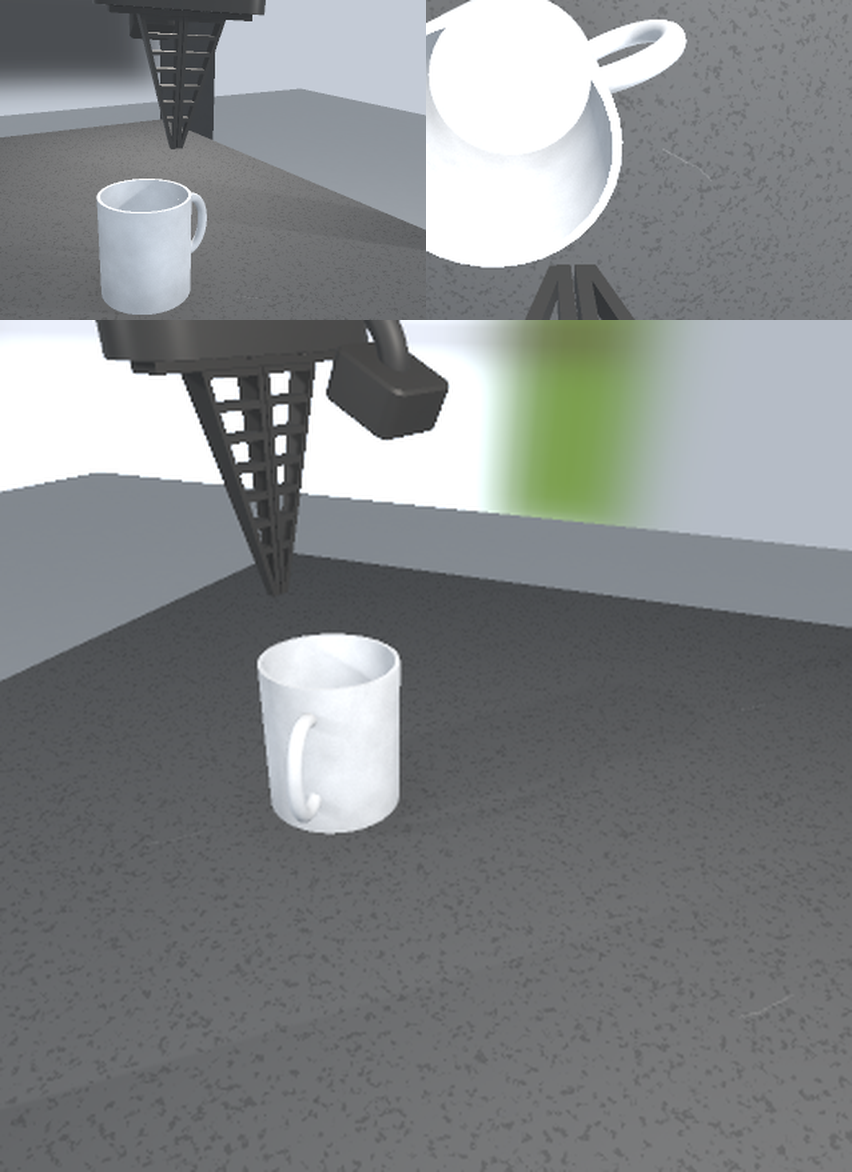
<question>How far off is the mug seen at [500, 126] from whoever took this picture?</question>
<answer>Somewhere near 25.3 cm.</answer>
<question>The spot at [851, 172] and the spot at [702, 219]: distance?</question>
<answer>Roughly 10.5 cm.</answer>
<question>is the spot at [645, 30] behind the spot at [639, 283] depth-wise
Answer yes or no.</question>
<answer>no</answer>
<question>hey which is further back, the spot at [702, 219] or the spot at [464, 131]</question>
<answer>The spot at [702, 219] is the more distant one.</answer>
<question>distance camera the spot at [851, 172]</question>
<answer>Depth: 30.5 cm.</answer>
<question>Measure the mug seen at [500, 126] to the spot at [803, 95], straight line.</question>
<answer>They're about 17.4 cm apart.</answer>
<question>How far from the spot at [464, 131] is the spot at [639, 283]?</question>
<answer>Estimated: 14.8 cm.</answer>
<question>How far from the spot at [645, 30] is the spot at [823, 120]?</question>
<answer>13.8 cm</answer>
